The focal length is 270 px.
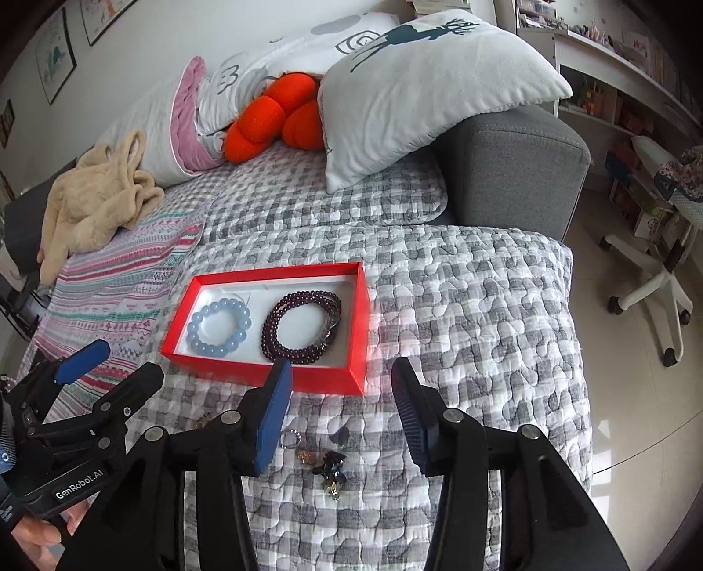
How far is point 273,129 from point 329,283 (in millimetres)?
570

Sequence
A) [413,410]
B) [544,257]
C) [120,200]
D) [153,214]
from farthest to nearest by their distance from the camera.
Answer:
[153,214] → [120,200] → [544,257] → [413,410]

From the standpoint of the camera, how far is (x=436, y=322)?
0.234 meters

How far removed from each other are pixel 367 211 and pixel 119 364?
19.00 inches

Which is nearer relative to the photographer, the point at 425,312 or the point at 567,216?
the point at 425,312

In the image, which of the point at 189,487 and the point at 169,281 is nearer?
the point at 189,487

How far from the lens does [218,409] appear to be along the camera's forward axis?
22.3 cm

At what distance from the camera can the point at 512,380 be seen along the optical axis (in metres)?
0.186

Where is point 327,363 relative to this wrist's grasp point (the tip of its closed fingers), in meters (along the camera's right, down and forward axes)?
(-0.013, 0.012, 0.063)

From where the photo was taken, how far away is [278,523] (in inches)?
5.89

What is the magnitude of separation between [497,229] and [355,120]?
24.5 centimetres

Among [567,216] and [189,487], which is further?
[567,216]

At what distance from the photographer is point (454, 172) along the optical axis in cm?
33.2

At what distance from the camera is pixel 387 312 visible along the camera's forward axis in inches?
9.97

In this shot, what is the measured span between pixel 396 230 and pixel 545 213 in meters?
0.221

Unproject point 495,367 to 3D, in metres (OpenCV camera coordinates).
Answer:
(0.127, 0.059, 0.195)

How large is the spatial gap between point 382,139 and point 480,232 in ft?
0.598

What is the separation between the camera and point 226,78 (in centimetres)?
59.5

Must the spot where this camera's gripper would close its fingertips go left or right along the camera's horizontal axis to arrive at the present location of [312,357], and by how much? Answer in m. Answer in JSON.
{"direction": "left", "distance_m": 0.024}

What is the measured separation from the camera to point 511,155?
0.794ft

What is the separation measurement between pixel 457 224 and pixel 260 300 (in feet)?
0.923

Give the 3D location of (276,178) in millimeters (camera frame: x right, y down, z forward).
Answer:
(-141, -247, 516)

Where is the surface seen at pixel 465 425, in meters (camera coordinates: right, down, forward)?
(0.037, 0.039, 0.069)

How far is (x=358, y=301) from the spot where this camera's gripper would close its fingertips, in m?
0.075

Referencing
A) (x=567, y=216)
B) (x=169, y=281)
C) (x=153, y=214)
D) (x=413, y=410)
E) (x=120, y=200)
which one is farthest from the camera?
(x=153, y=214)

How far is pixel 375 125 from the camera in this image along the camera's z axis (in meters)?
0.314

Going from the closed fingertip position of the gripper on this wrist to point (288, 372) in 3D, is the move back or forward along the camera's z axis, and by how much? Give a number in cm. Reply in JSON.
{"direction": "back", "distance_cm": 1.8}
